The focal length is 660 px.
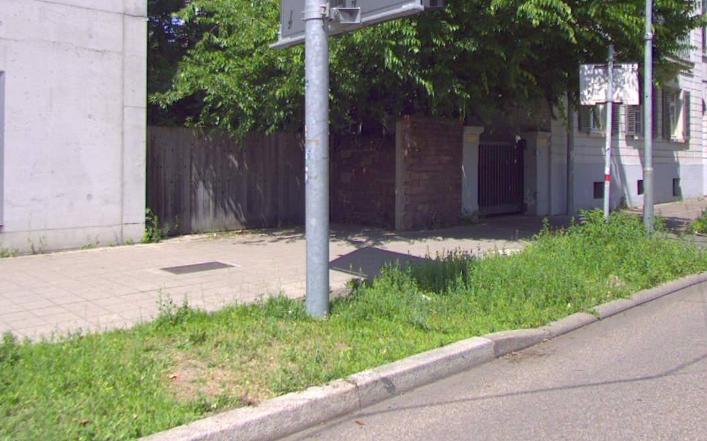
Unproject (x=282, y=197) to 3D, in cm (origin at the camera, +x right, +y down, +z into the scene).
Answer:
(-147, -45, 1349)

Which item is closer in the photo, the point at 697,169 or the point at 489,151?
the point at 489,151

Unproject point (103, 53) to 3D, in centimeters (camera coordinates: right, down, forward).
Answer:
(-390, -250, 984)

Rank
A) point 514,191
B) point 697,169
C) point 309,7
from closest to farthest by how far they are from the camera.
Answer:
1. point 309,7
2. point 514,191
3. point 697,169

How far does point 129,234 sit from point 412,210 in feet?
17.4

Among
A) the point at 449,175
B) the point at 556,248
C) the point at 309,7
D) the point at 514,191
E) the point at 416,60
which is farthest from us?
the point at 514,191

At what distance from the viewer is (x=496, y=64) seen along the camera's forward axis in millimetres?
11692

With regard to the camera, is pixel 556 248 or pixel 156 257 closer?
pixel 156 257

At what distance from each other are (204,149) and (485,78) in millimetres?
5206

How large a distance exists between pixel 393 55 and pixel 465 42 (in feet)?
3.81

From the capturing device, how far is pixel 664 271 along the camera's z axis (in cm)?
911

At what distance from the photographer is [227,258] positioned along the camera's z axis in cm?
913

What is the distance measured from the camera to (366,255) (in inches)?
377

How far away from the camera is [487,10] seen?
9992 mm

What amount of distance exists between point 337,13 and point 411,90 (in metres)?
7.65

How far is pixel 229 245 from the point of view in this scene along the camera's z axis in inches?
410

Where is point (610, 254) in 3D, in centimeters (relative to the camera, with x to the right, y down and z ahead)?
(349, 43, 930)

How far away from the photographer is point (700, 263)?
9.94 meters

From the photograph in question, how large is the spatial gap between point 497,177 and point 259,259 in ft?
33.8

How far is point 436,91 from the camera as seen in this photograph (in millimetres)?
10936

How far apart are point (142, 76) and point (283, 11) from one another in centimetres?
403

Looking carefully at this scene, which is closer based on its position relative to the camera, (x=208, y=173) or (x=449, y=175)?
(x=208, y=173)

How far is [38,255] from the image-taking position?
927 centimetres
